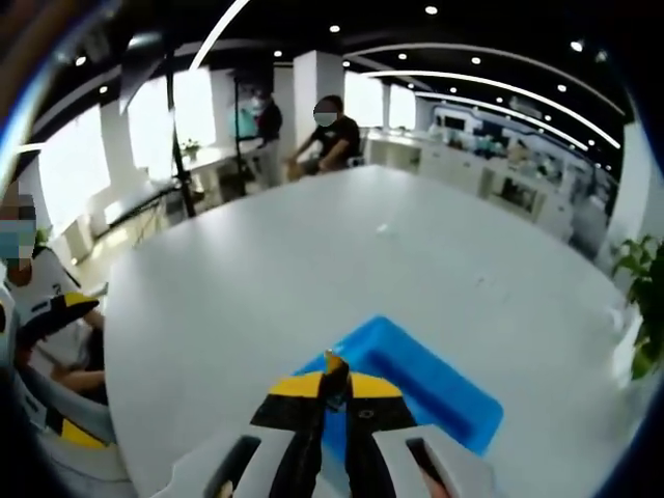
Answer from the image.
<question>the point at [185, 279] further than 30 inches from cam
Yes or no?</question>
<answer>No.</answer>
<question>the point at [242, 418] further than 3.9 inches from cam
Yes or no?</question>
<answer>Yes.</answer>
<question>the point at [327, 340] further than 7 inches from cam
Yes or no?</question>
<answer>Yes.</answer>
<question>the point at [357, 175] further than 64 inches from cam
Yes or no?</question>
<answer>No.</answer>
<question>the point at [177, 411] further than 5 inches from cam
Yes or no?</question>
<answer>Yes.</answer>
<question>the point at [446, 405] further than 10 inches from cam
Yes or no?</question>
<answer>No.</answer>
